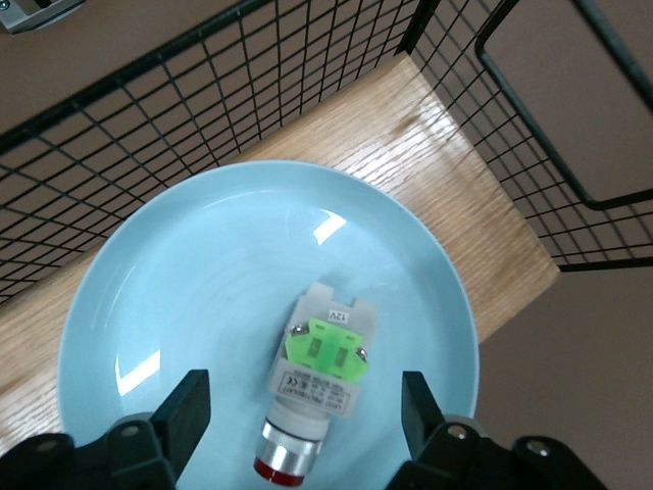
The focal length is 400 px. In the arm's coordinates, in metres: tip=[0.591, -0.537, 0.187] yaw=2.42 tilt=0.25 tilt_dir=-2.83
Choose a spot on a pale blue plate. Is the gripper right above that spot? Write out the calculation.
Pale blue plate: pixel (194, 286)
Where the gripper would land: (304, 398)
Offset right in the image ≈ -0.051 m
Offset up in the image ≈ 0.048 m
Image right, in the arm's axes = (cos(yaw), sin(yaw)) = (cos(2.42), sin(2.42)) = (-0.751, 0.661)
Image up, in the arm's axes = (-sin(yaw), cos(yaw)) = (-0.661, -0.751)
Move = offset right × image right + offset up × image up = -0.051 × (-0.751, 0.661) + 0.048 × (-0.661, -0.751) = (0.007, -0.070) m
Goal = tip + move = (0.591, -0.537) + (0.007, -0.070) = (0.598, -0.607) m
Distance to move = √(0.007² + (-0.070)²) = 0.070 m
Lined up (within 0.02 m)? 0.070 ≥ 0.02, so no
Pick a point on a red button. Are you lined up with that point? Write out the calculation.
Red button: pixel (266, 470)
Where the gripper would land: (304, 398)
Offset right in the image ≈ -0.017 m
Offset up in the image ≈ -0.028 m
Image right, in the arm's axes = (cos(yaw), sin(yaw)) = (cos(2.42), sin(2.42)) = (-0.751, 0.661)
Image up, in the arm's axes = (-sin(yaw), cos(yaw)) = (-0.661, -0.751)
Move = offset right × image right + offset up × image up = -0.017 × (-0.751, 0.661) + (-0.028) × (-0.661, -0.751) = (0.031, 0.010) m
Goal = tip + move = (0.591, -0.537) + (0.031, 0.010) = (0.622, -0.527) m
Distance to move = √(0.031² + 0.010²) = 0.033 m
Lined up (within 0.02 m)? 0.033 ≥ 0.02, so no
